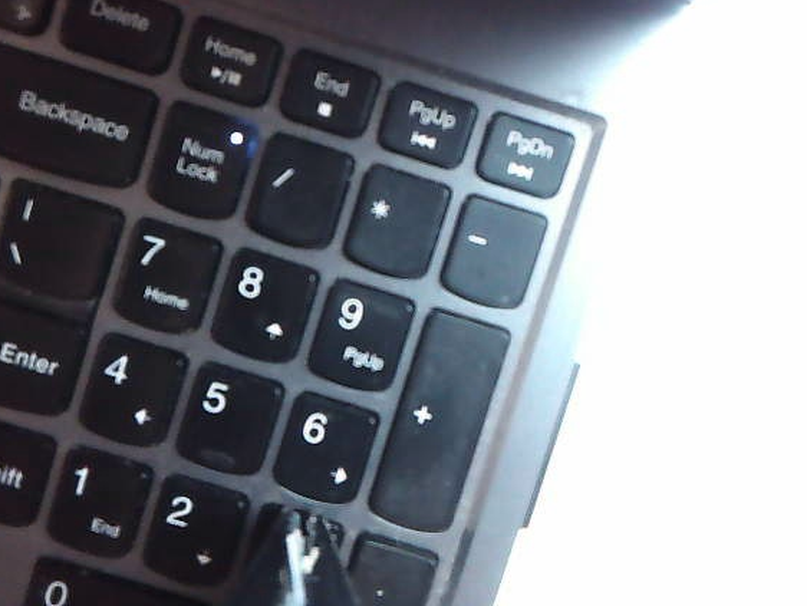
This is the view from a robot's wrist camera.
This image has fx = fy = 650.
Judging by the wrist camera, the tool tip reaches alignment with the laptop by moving up.
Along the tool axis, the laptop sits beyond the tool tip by 28 mm.
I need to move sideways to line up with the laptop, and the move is 10 mm to the left.
